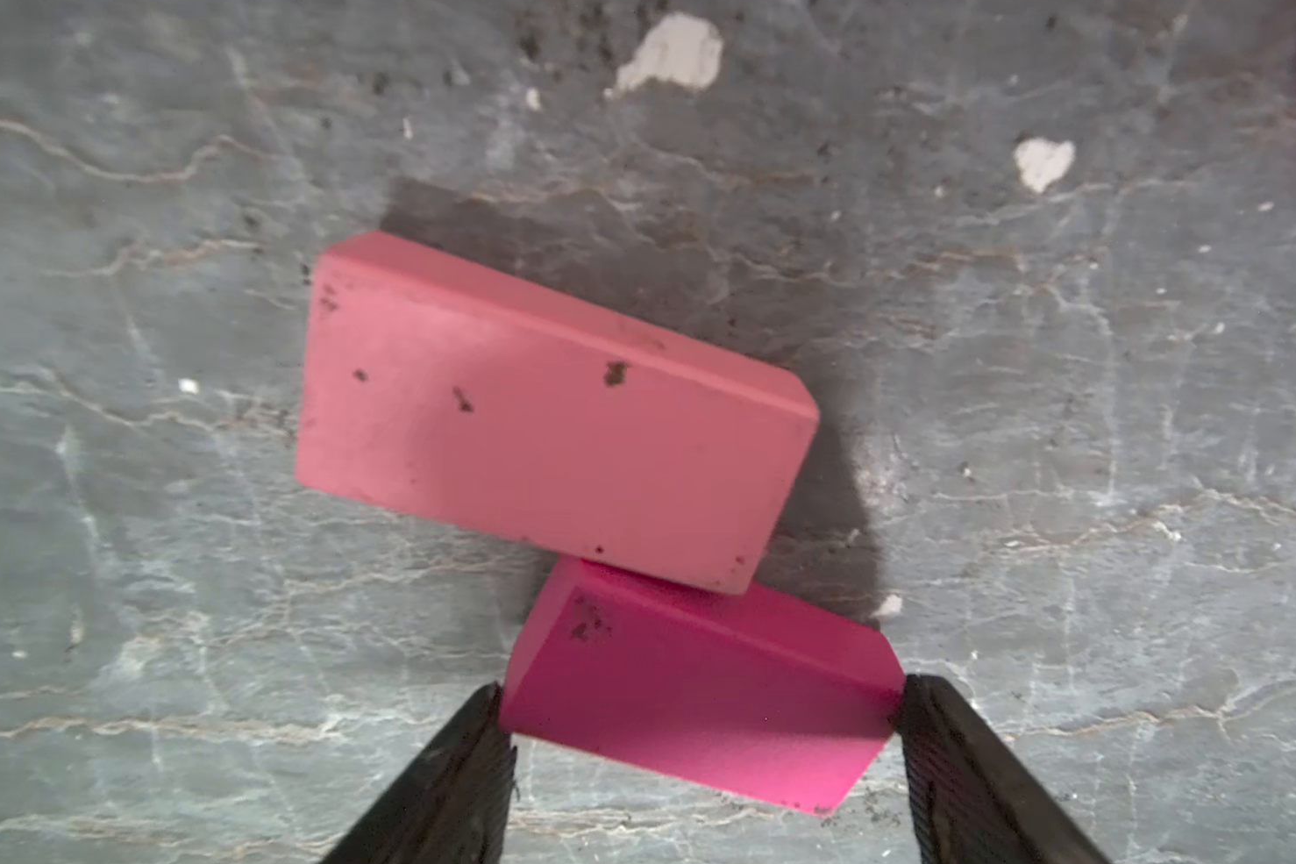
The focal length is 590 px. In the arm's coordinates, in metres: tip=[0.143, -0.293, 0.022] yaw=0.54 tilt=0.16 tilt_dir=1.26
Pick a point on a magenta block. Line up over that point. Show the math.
Magenta block: at (717, 733)
Spot straight below the gripper: (710, 725)
Error right in the image: about 0.001 m
Error up in the image: about 0.004 m
Image right, in the arm's axes = (cos(yaw), sin(yaw)) = (cos(0.54), sin(0.54)) = (0.858, 0.514)
Image up, in the arm's axes = (-sin(yaw), cos(yaw)) = (-0.514, 0.858)
Move = error right * image right + error up * image up = 0.001 * (0.858, 0.514) + 0.004 * (-0.514, 0.858) = (-0.001, 0.004) m
Goal = tip + move = (0.143, -0.293) + (-0.001, 0.004) = (0.142, -0.289) m
Length of the move = sqrt((-0.001)^2 + 0.004^2) = 0.004 m
Lined up to begin with (within 0.02 m)? 0.004 < 0.02, so yes
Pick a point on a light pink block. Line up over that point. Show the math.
Light pink block: at (542, 409)
Spot straight below the gripper: (710, 725)
Error right in the image: about -0.020 m
Error up in the image: about 0.054 m
Image right, in the arm's axes = (cos(yaw), sin(yaw)) = (cos(0.54), sin(0.54)) = (0.858, 0.514)
Image up, in the arm's axes = (-sin(yaw), cos(yaw)) = (-0.514, 0.858)
Move = error right * image right + error up * image up = -0.020 * (0.858, 0.514) + 0.054 * (-0.514, 0.858) = (-0.045, 0.036) m
Goal = tip + move = (0.143, -0.293) + (-0.045, 0.036) = (0.098, -0.257) m
Length of the move = sqrt((-0.045)^2 + 0.036^2) = 0.058 m
Lined up to begin with (within 0.02 m)? 0.058 >= 0.02, so no
